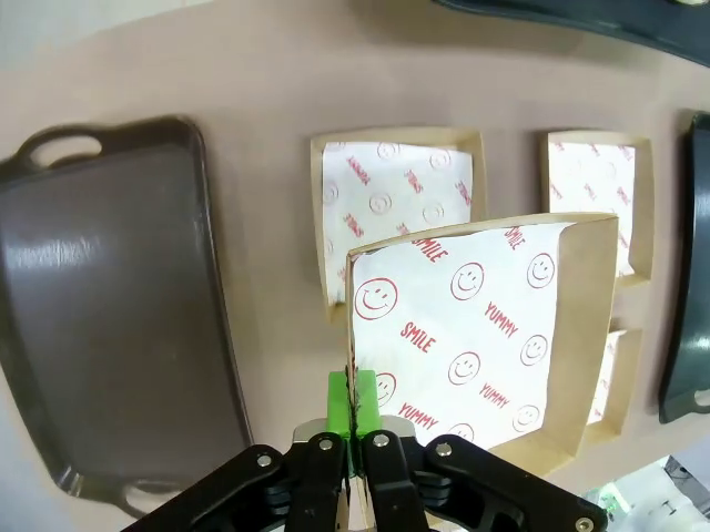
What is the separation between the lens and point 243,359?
34.5 cm

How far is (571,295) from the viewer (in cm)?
17.2

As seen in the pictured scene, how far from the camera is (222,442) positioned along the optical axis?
36.1 centimetres

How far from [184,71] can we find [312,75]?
0.11m

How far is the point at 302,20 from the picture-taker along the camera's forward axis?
283mm

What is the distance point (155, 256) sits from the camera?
315mm

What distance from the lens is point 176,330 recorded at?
331 mm

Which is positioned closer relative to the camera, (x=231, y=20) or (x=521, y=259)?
(x=521, y=259)

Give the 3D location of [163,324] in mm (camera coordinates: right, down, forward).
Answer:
(-170, 47, 328)

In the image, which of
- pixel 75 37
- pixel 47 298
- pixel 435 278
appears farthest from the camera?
pixel 47 298

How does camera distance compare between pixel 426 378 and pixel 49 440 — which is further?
pixel 49 440

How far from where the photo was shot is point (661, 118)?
0.32 m

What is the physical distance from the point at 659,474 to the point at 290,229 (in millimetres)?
848

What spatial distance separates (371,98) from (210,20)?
6.10 inches

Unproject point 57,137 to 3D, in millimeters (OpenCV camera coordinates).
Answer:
(-252, -113, 260)

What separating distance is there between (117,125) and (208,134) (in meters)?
0.09

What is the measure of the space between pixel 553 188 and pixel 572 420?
21.3cm

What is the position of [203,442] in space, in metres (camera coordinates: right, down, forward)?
(-0.152, 0.173, 0.360)

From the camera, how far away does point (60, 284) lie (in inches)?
12.31

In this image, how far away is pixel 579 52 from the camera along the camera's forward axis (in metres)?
0.30

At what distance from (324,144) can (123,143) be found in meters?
0.17

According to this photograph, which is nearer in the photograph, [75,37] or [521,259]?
[521,259]

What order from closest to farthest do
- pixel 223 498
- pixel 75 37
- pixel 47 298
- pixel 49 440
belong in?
1. pixel 223 498
2. pixel 75 37
3. pixel 47 298
4. pixel 49 440
